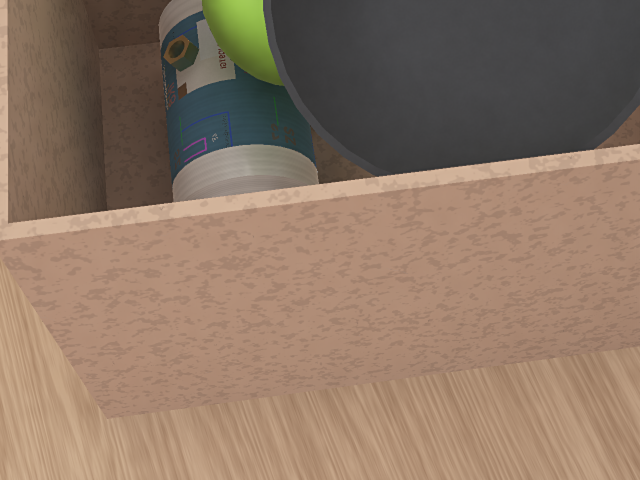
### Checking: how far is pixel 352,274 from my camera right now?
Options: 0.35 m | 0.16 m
0.35 m

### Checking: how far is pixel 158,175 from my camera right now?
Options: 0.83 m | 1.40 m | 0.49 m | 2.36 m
0.49 m

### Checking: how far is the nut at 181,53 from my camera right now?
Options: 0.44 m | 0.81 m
0.44 m

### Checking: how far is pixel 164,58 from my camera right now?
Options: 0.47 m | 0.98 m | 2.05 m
0.47 m

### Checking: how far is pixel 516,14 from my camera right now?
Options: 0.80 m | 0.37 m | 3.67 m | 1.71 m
0.37 m

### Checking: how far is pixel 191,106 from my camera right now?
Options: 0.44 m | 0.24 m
0.44 m

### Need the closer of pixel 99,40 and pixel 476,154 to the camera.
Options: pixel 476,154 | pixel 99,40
pixel 476,154

